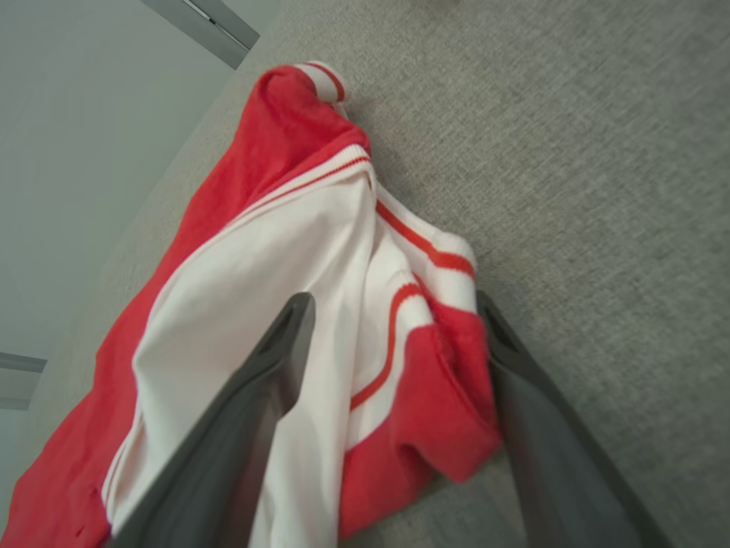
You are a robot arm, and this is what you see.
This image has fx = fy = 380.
Who's farther from the camera here, the surface at column 336, row 154 or the surface at column 164, row 66? The surface at column 164, row 66.
By how much does the camera's distance to the surface at column 124, row 30 exceed its distance to the surface at column 455, row 160? Close to 39.4 cm.
How far is it from the surface at column 597, row 302 over to the surface at column 398, row 68? Looks like 11.6 cm.
How far into the scene is the surface at column 597, row 302, counting from the camera? The depth is 8.4 cm.
Give the depth of the surface at column 436, row 496 relative to the camera. Somewhere near 9.7 cm.
Depth reading at the surface at column 398, row 68? 14.7 cm, roughly.
